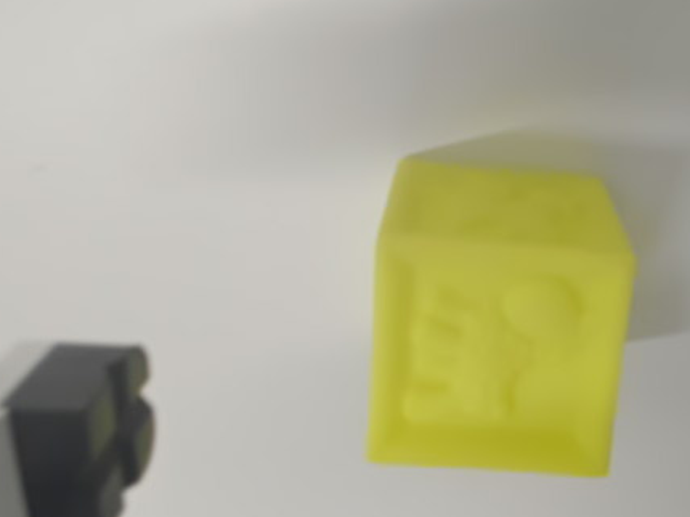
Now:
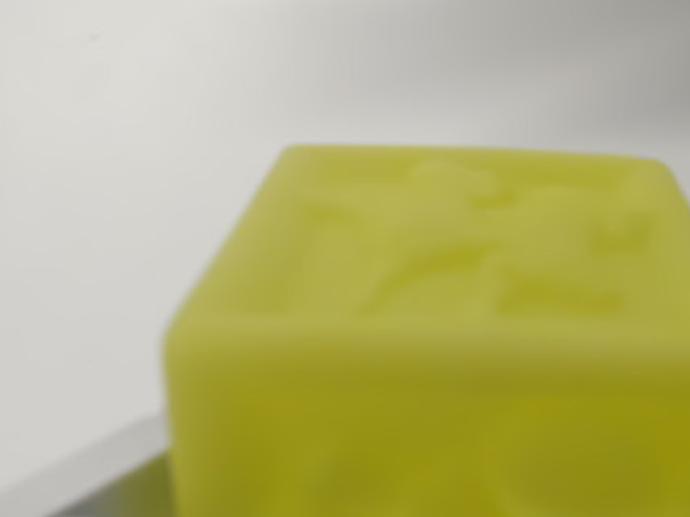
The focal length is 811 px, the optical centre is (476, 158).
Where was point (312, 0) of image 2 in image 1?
[298, 134]
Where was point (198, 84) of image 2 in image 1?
[161, 222]
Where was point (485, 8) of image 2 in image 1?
[500, 149]
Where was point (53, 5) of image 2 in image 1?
out of view
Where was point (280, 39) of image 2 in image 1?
[259, 175]
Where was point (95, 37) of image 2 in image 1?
[42, 167]
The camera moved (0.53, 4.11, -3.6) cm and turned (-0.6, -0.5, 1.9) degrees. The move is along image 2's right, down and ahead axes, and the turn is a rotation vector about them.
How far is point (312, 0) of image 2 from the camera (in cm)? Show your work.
Same point in image 1: (298, 134)
Lens distortion: small
Corrected for the turn = (298, 134) rotated by (0.6, 0.5, -1.9) degrees = (305, 131)
Disparity in y = 131 − 0 = 131 px
Pixels from centre = 131 − 158 = -27 px
Depth = (focal length × move down − pixels from centre × move ahead) / disparity = (811 × 4.11 − (-27) × (-3.6)) / 131 = (3333.21 − 97.2) / 131 = 3236.01 / 131 = 24.7 cm
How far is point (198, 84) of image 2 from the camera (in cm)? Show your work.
Same point in image 1: (161, 222)
Lens distortion: small
Corrected for the turn = (161, 222) rotated by (0.6, 0.5, -1.9) degrees = (172, 224)
Disparity in y = 224 − 84 = 140 px
Pixels from centre = 224 − 158 = 66 px
Depth = (focal length × move down − pixels from centre × move ahead) / disparity = (811 × 4.11 − 66 × (-3.6)) / 140 = (3333.21 − (-237.6)) / 140 = 3570.81 / 140 = 25.5 cm
